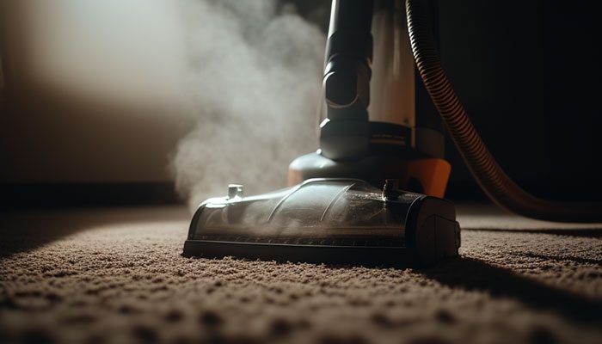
The black vacuum housing — depth? Round it. Don't use digits. seventy-four centimetres
How far do you reckon the black vacuum housing at pixel (328,224) is from pixel (420,48)? Round it. Don't use digits. thirty-one centimetres
Which is the more distant of pixel (487,167) and pixel (261,218)? pixel (487,167)
From the camera, how far is pixel (420,48)? Round it. Don't use digits. eighty-seven centimetres
Give the depth of pixel (427,61) relative to the camera. Round it. Don't use digits. eighty-six centimetres
How far is pixel (261,218) to pixel (427,61)? Round it. Don't use digits. thirty-three centimetres
